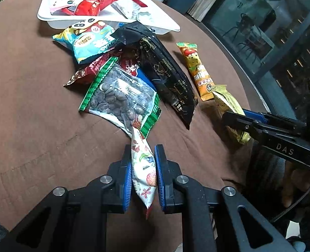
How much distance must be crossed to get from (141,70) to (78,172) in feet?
0.422

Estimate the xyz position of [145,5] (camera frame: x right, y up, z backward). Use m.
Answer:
(-0.015, 0.233, -0.237)

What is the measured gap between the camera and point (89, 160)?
0.125 m

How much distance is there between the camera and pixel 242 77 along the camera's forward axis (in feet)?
6.453

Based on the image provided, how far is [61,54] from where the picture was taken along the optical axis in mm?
159

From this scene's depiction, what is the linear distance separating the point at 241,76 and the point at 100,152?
2.403 metres

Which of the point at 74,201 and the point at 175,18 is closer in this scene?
the point at 74,201

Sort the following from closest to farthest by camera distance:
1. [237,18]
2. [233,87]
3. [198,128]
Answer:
1. [198,128]
2. [233,87]
3. [237,18]

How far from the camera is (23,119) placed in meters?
0.108

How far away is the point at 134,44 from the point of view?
0.146m

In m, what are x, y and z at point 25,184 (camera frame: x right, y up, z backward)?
(-0.103, -0.052, -0.087)

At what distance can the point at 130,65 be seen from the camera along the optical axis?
16.6cm

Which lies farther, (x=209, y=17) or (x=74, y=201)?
(x=209, y=17)

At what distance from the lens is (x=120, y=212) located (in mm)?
66

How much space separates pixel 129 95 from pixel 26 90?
115 millimetres

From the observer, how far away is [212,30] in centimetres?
224.9

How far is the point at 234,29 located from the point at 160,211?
3.068 m

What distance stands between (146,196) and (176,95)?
0.409ft

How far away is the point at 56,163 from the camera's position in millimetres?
109

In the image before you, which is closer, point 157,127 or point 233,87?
point 157,127

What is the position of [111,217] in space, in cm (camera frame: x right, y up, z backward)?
(-3.4, -7.7, -10.9)

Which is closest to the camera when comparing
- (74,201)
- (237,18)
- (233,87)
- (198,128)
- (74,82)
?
(74,201)

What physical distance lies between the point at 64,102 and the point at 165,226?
15.6cm
